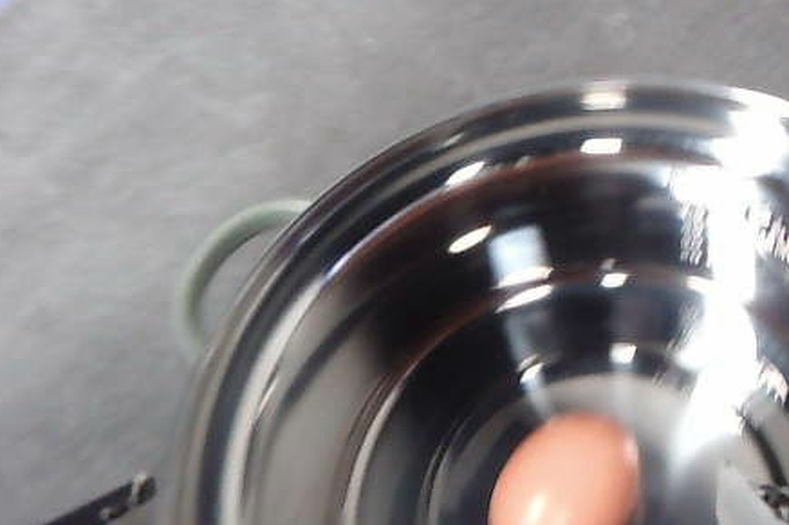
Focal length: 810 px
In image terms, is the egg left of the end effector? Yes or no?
no
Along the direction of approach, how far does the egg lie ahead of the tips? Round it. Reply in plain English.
About 4in, forward only.
